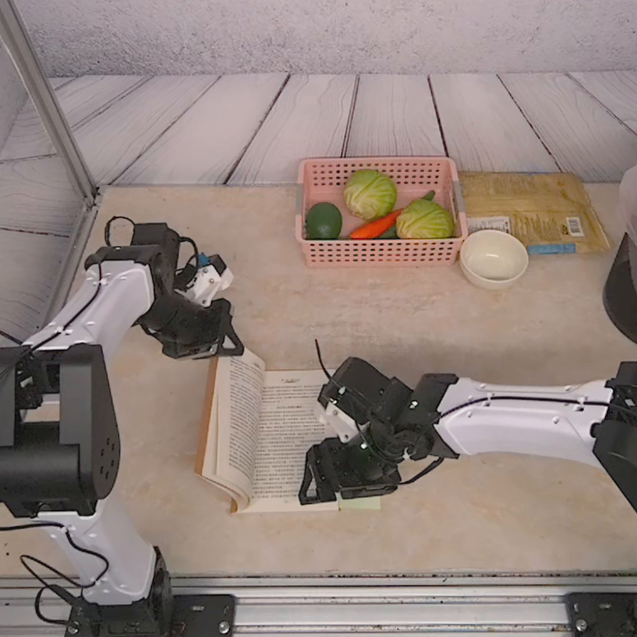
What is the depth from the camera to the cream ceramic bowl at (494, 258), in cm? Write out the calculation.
Edges: (460, 258), (529, 258)
Actual size ≈ 11.6 cm
Size in pixels = 529 - 460 = 69 px
Focal length ≈ 620 px
Depth = focal length · actual size / size in pixels = 620 · 11.6 / 69 = 104.2 cm
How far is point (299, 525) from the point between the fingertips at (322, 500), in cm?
5.3
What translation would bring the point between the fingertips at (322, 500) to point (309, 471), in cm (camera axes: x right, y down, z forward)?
-1.4, -5.2, -3.8
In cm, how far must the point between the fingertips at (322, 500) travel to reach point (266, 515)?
8.6
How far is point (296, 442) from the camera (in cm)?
88.8
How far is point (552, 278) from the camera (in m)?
1.09
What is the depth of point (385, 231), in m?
1.14
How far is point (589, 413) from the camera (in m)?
0.51
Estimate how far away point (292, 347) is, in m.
1.01
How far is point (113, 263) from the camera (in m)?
0.67
